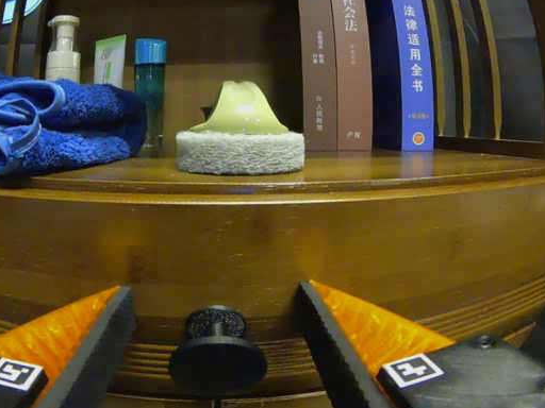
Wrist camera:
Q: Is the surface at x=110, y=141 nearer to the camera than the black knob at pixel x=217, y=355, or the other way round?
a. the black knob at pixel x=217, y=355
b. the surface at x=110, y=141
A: a. the black knob at pixel x=217, y=355
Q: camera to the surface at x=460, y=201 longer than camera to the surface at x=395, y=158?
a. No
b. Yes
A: a. No
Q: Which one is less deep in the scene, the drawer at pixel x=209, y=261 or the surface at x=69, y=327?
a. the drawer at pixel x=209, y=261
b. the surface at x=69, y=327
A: b. the surface at x=69, y=327
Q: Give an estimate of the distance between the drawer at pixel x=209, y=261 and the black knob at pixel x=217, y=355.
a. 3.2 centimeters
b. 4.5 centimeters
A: b. 4.5 centimeters
